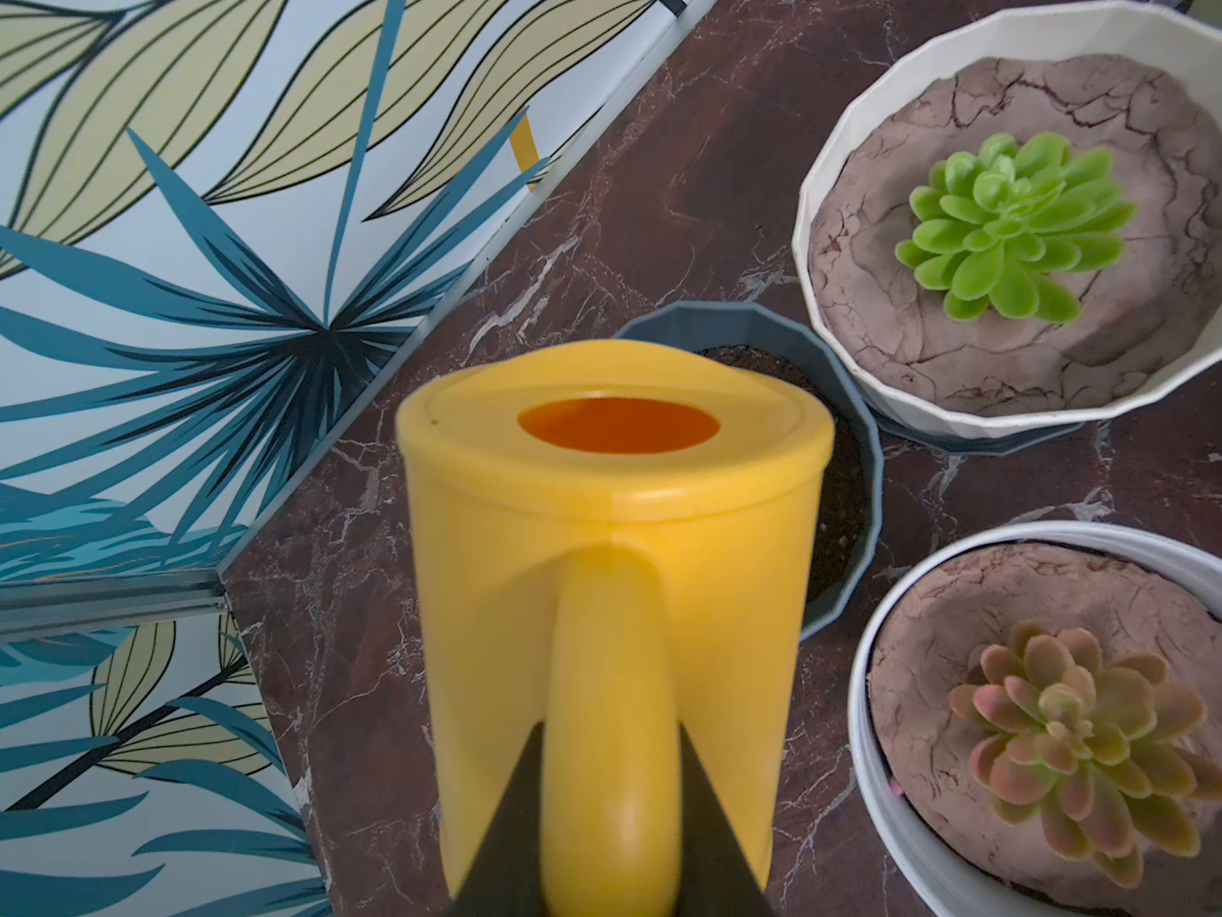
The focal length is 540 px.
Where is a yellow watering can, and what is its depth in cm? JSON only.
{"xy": [614, 472], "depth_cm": 8.3}
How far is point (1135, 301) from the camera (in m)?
0.178
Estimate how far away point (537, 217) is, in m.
0.415
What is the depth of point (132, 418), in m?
0.383
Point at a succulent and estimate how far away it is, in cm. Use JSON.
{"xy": [1022, 213], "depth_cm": 17.5}
